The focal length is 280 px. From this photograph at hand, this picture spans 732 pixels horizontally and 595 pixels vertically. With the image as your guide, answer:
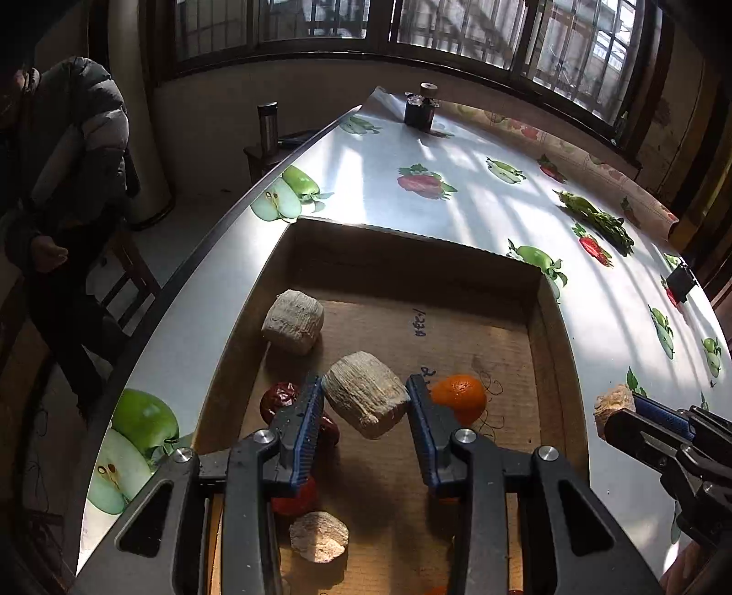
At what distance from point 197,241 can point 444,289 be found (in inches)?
56.96

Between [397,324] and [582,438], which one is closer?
[582,438]

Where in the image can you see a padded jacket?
[69,160]

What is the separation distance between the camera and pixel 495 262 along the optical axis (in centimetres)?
19.4

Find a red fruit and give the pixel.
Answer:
(295, 499)

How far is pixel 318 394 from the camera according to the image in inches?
4.04

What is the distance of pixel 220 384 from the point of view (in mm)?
124

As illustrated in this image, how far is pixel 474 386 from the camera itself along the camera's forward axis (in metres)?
0.14

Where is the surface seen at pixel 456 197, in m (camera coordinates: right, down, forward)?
(0.110, -0.134, 0.307)

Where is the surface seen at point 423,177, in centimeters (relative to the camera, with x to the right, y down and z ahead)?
(7.6, -16.8, 32.8)

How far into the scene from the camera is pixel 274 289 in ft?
0.59

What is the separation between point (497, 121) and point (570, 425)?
60.2 centimetres

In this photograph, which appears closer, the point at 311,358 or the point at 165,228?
the point at 311,358

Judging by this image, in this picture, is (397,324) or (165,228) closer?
(397,324)

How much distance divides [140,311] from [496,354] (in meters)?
1.33

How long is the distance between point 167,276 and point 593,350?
149.6 cm

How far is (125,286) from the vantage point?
1004 millimetres

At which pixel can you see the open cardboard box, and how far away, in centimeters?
(545,330), 17.9 centimeters

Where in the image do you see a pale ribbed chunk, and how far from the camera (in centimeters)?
(366, 394), 9.9 centimeters

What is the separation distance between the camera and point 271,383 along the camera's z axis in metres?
0.16

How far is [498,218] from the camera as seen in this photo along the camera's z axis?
0.957ft
